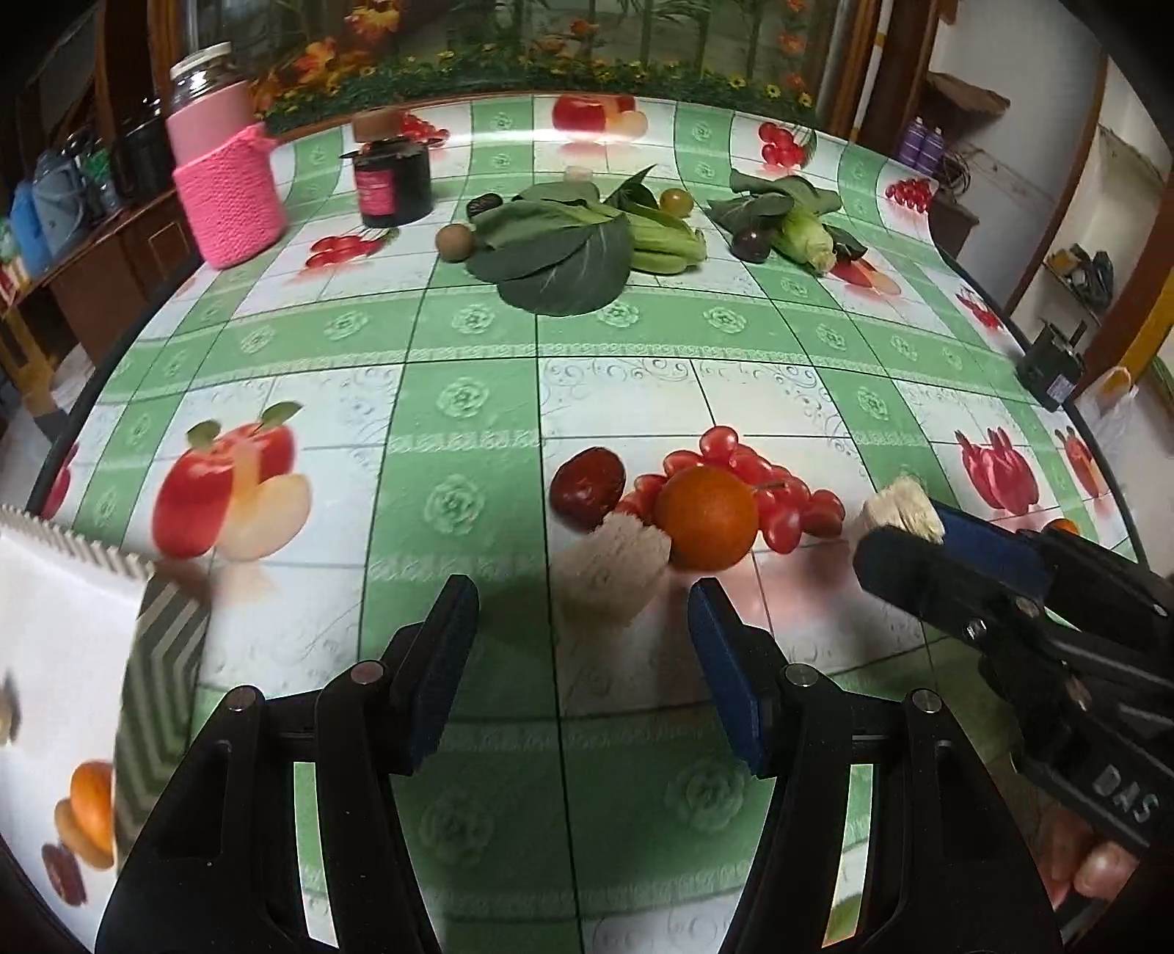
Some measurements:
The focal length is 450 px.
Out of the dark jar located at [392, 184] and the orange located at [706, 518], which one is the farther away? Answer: The dark jar is deeper.
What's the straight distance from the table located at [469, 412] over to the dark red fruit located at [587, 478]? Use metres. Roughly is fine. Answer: Straight line: 0.06 m.
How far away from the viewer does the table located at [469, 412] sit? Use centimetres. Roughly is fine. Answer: The camera is 17 cm from the table located at [469, 412].
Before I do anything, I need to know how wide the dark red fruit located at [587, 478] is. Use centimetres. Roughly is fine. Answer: Roughly 3 cm.
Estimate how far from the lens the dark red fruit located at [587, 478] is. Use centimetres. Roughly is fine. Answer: Looks like 14 cm.
